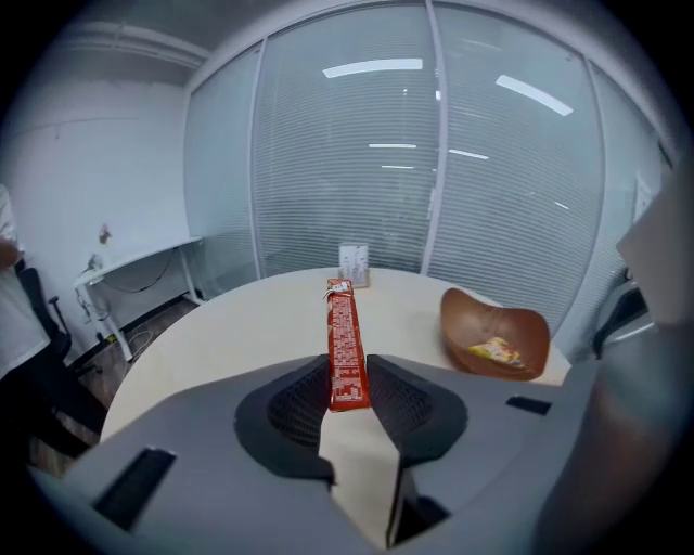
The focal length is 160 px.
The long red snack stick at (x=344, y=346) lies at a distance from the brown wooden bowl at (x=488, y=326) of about 38.9 centimeters.
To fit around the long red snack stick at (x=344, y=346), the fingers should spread 2.3 centimeters.
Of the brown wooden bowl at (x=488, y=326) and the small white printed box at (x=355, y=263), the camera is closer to the brown wooden bowl.
